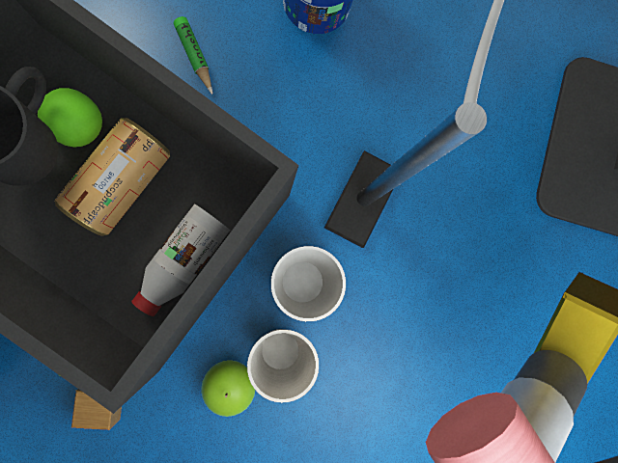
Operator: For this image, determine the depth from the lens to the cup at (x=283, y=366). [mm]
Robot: 575 millimeters, roughly.
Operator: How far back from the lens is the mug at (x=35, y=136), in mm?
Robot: Its depth is about 448 millimeters.
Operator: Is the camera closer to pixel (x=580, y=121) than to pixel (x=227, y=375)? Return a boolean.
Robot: false
